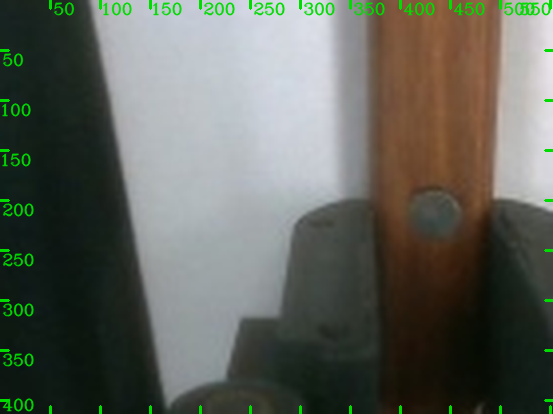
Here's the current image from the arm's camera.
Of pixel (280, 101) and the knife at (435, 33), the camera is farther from pixel (280, 101).
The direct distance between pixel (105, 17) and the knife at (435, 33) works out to 50 millimeters.
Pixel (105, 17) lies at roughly 114 millimeters from the camera.
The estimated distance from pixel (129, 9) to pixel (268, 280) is 40 millimeters.
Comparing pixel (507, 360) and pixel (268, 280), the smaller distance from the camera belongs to pixel (507, 360).
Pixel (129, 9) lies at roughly 114 millimeters from the camera.
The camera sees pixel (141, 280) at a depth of 118 millimeters.
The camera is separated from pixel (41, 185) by 120 millimeters.
